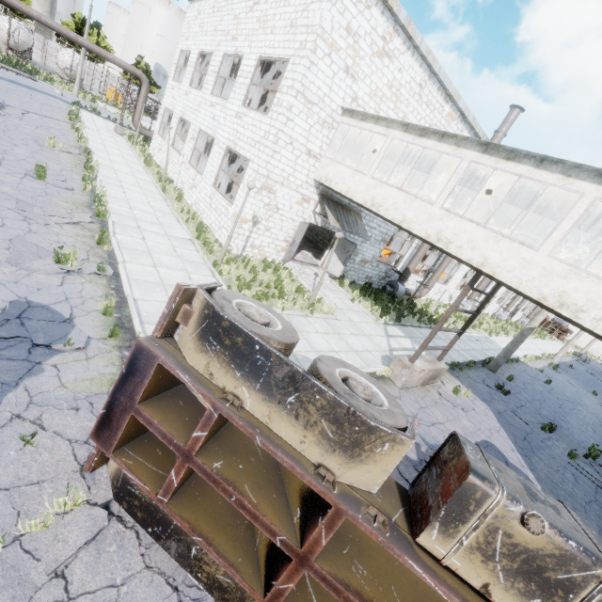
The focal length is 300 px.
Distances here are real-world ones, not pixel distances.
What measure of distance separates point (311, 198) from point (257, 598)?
14012mm

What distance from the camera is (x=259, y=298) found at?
10.6m

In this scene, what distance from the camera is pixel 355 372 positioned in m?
3.91

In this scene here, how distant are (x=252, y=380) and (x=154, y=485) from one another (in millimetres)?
1672

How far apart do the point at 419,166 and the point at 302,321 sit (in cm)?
924

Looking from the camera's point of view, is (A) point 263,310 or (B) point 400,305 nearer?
(A) point 263,310

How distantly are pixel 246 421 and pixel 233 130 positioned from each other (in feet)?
49.6

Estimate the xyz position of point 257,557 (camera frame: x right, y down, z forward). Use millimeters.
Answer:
(-469, 2746, 3225)

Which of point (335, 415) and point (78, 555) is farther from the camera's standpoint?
point (78, 555)

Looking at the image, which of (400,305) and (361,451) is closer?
(361,451)

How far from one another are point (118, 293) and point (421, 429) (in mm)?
8932

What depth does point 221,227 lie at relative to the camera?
1434cm

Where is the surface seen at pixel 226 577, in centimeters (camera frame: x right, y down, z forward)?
(-81, 300, 328)

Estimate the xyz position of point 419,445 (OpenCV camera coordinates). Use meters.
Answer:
(3.13, 3.79, 7.91)

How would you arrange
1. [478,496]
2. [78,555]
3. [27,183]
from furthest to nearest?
[27,183] → [78,555] → [478,496]

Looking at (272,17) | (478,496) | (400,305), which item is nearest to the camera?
(478,496)

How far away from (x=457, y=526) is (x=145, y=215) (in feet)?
46.1

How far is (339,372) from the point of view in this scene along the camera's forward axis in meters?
3.68

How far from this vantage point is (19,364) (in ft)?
15.6

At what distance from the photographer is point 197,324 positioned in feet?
11.0

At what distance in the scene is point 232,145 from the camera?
14391mm

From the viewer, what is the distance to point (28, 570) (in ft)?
9.91

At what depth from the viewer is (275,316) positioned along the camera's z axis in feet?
13.9
